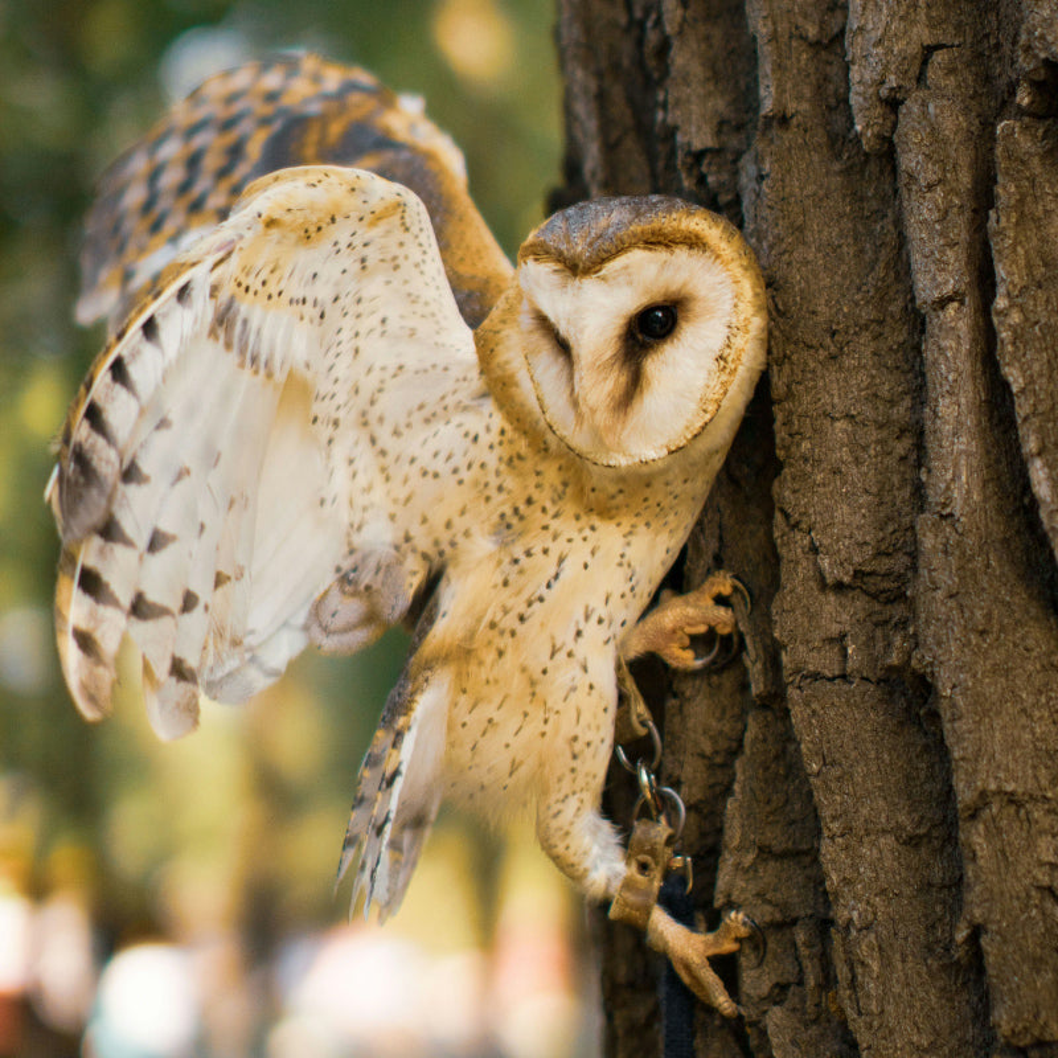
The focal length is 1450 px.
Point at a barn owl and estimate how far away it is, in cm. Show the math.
Pixel: (392, 446)
Opposite edges: (180, 109), (702, 988)
Apparent size = √((702 − 180)² + (988 − 109)²) = 1022 px
True size ≈ 33.0 cm
Depth = focal length × true size ÷ apparent size = 1450 × 33.0 ÷ 1022 = 46.8 cm
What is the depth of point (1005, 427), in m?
0.39
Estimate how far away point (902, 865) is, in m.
0.40
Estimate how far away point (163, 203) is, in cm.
58.7
